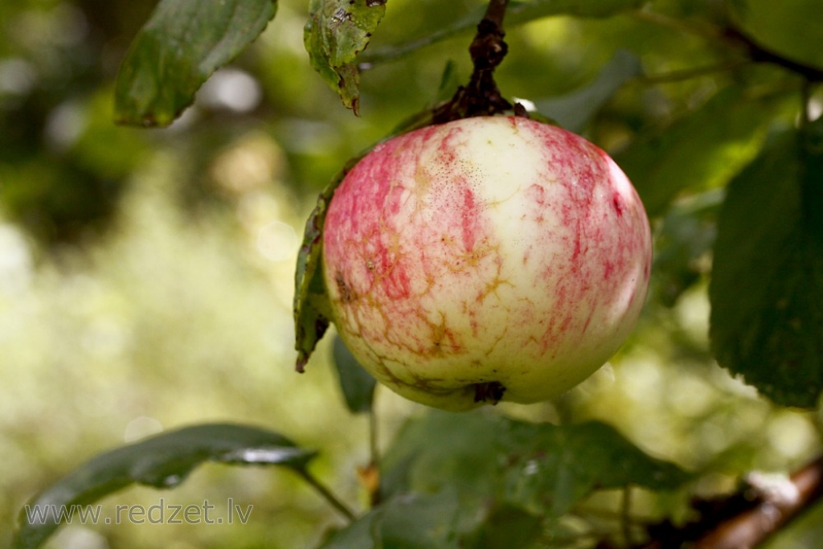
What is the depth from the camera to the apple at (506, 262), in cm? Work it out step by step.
Opposite edges: (321, 262), (651, 262)
Actual span across the view ≈ 6.3 cm
Span in the image = 651 - 321 = 330 px
Focal length ≈ 3830 px
Distance = focal length * actual span / span in the image = 3830 * 6.3 / 330 = 73.1 cm
